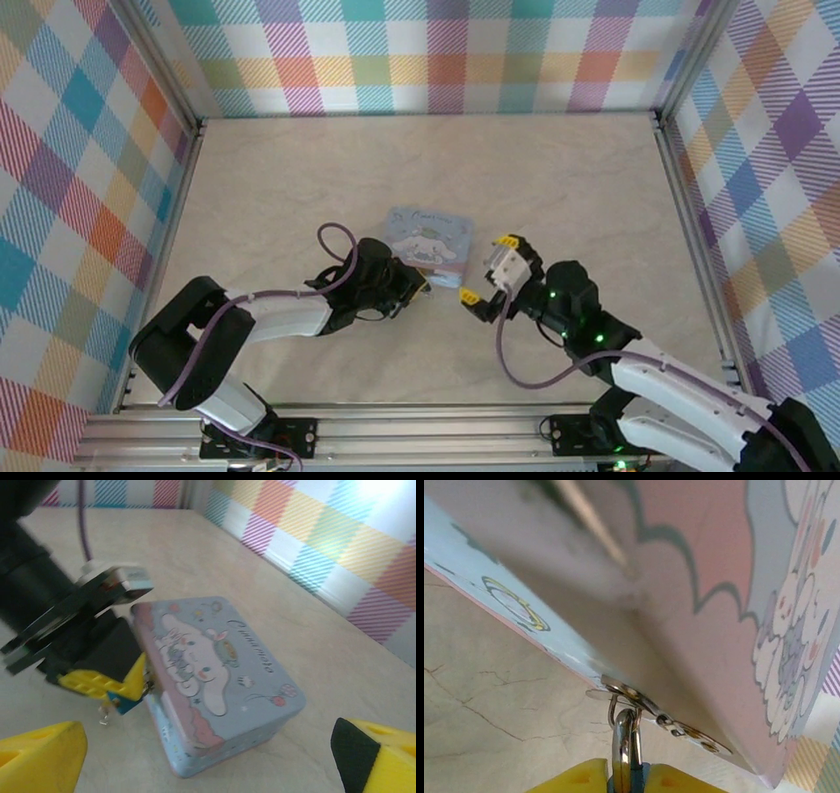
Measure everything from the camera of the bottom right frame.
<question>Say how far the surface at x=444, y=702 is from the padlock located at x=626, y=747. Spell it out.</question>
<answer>six centimetres</answer>
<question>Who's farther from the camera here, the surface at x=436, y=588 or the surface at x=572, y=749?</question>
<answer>the surface at x=572, y=749</answer>
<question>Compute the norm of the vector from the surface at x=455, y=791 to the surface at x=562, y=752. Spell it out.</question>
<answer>four centimetres</answer>
